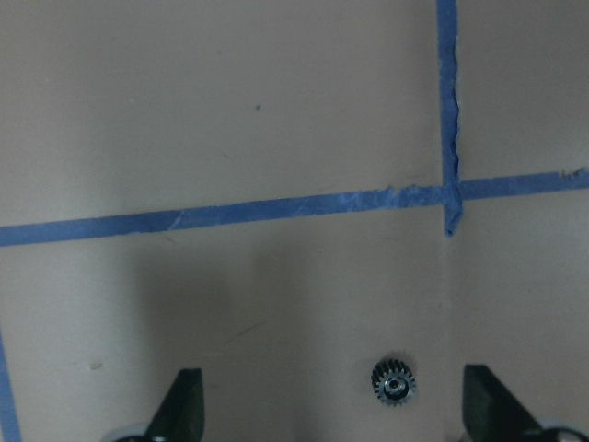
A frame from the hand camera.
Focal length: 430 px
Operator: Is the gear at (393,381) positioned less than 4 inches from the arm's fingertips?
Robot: Yes
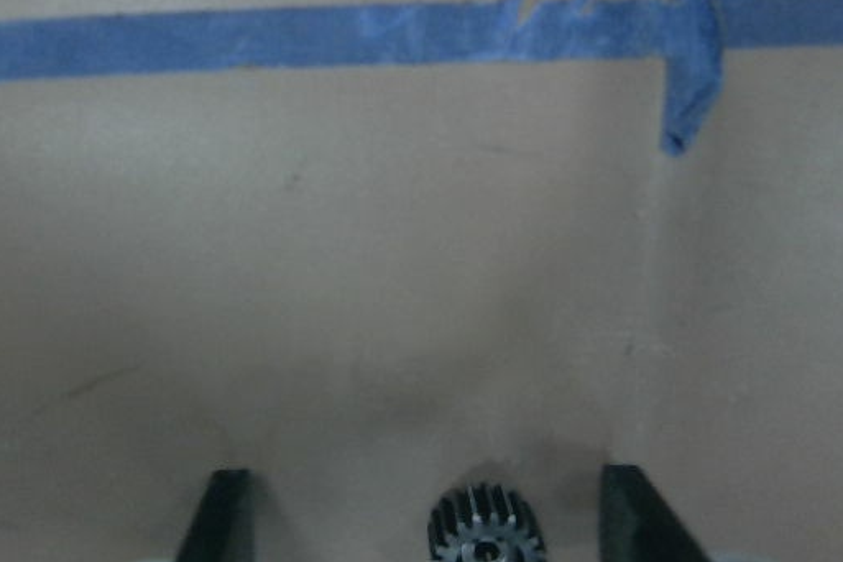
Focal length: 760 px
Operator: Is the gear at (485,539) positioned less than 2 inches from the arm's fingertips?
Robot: Yes
